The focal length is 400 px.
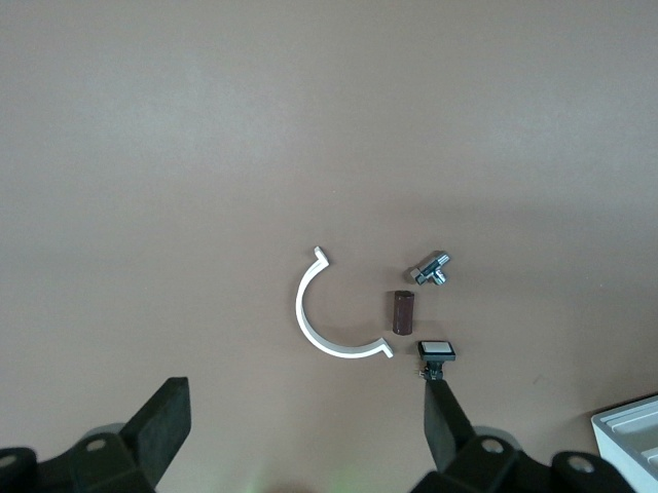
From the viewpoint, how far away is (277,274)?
593 millimetres

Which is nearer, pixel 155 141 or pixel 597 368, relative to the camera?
pixel 155 141

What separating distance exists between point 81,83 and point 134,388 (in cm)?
46.0

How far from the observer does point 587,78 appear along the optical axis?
0.532 m

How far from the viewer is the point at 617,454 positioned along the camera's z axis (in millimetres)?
584

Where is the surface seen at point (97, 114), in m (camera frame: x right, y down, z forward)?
(-0.322, -0.187, 0.541)

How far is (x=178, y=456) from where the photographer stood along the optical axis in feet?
2.179

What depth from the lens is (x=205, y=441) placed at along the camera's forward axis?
65.8 cm

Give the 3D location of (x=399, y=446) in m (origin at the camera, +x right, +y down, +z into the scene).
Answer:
(0.112, 0.326, 0.662)

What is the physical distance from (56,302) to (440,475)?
68.1 cm

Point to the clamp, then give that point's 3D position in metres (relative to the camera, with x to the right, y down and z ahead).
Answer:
[302, 311], at (-0.044, 0.092, 0.601)

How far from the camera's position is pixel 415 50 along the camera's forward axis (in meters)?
0.524

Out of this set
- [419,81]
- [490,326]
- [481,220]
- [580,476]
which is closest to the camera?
[580,476]

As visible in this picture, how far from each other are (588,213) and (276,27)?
508 mm

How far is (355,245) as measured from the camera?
584mm

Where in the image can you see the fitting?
(430,270)

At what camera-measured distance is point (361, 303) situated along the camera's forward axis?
0.604 metres

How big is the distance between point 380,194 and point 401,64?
0.175m
